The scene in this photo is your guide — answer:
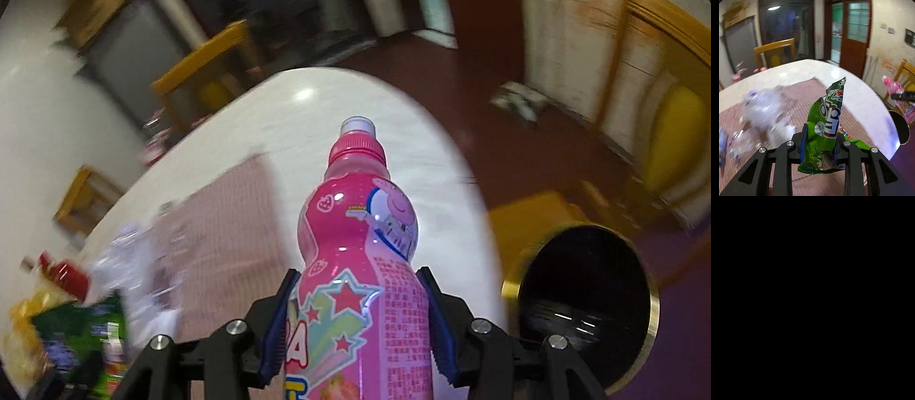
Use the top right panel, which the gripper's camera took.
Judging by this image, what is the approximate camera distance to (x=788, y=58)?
835mm

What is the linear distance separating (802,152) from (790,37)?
2.876m

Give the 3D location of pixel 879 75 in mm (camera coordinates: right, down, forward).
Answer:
(1128, -414, 1374)

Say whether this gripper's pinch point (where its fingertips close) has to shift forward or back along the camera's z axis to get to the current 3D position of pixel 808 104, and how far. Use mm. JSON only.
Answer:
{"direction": "forward", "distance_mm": 203}

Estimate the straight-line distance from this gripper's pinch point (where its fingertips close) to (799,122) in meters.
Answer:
0.161

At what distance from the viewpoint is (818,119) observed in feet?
0.331

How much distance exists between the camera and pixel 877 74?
141.1cm

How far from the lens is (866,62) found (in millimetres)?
1531

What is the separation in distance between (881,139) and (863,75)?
1788 mm

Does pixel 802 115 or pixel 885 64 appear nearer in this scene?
pixel 802 115

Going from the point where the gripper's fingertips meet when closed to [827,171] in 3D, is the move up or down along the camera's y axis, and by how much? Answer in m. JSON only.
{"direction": "down", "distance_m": 0.040}

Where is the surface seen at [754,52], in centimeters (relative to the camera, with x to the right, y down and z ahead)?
(-58.5, -44.3, 65.4)

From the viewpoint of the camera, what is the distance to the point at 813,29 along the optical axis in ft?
6.961

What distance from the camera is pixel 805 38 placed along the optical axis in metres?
2.457

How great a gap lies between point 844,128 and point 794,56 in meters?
0.818

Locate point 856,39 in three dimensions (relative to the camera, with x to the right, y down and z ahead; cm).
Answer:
(88.4, -134.2, 166.0)

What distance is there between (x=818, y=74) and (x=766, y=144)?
42.4 cm

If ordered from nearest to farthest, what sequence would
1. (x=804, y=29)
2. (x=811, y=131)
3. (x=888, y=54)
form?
(x=811, y=131)
(x=888, y=54)
(x=804, y=29)

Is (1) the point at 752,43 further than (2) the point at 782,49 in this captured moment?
Yes

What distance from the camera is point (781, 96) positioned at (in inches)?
14.66

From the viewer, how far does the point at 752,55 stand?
4.157 ft

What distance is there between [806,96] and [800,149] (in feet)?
0.982

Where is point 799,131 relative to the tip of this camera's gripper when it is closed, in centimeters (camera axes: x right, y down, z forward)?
(-5.2, 5.5, 12.5)

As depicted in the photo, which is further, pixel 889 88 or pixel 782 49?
pixel 782 49

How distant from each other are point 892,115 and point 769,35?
2824mm

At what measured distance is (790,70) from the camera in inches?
22.28

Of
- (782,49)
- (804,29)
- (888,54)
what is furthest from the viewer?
(804,29)
